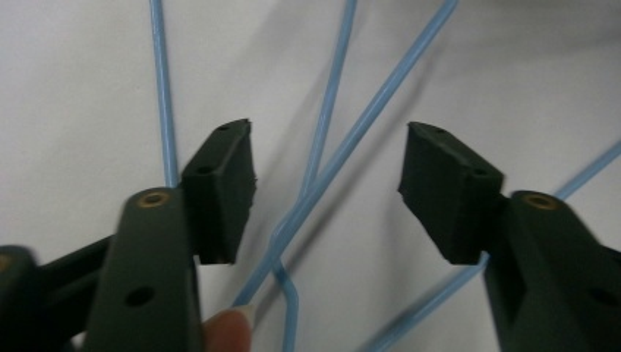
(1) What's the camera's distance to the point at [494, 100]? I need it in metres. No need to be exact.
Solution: It's 0.15 metres away.
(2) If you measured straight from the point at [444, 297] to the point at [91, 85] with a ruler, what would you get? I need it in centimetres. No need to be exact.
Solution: About 17 centimetres apart.
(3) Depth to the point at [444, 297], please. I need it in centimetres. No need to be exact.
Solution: 13 centimetres, roughly.
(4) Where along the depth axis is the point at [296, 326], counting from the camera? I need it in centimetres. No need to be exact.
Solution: The point at [296, 326] sits about 12 centimetres away.
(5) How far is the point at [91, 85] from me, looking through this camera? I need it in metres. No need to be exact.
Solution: Around 0.13 metres.
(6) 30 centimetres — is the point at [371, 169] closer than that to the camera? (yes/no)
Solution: Yes
